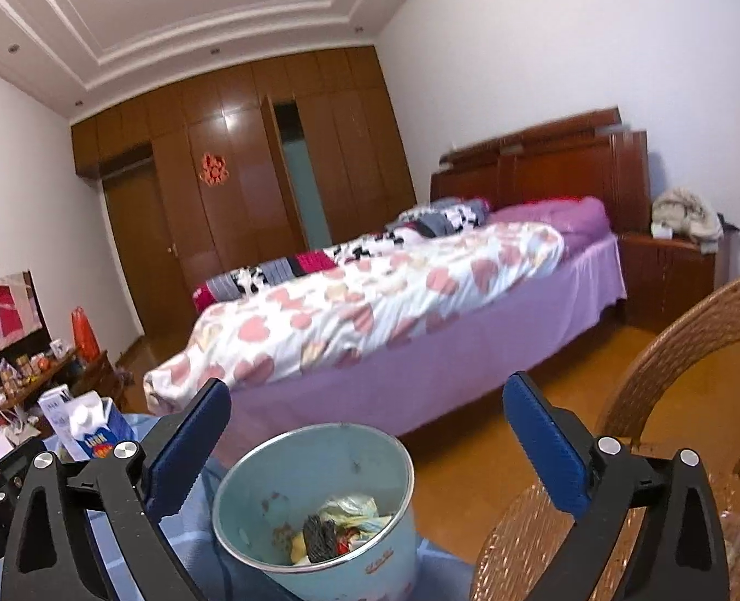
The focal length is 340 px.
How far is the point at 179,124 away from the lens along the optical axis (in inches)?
107.37

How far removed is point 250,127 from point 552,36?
9.482 feet

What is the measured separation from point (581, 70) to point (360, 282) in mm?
1746

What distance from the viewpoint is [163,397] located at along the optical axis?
75.4 cm

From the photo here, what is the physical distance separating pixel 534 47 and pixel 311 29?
2.374 metres

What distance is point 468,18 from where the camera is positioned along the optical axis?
1850 millimetres

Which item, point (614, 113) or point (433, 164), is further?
point (433, 164)

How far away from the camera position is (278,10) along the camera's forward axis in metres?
2.204

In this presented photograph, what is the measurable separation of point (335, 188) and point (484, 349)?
2858mm

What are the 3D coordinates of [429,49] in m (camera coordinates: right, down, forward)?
(0.571, -2.304, 2.460)

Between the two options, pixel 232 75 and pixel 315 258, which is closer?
pixel 315 258

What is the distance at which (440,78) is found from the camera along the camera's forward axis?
2518 mm

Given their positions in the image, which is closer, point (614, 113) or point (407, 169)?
point (614, 113)

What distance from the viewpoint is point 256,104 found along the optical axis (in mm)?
2963

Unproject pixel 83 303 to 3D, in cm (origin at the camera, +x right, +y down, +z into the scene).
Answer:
(-266.6, 7.2, 231.4)

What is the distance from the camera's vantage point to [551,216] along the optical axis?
136.6 centimetres

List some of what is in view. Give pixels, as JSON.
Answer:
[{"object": "wicker chair", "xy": [542, 558]}]

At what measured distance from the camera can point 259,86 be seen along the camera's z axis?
9.619 ft
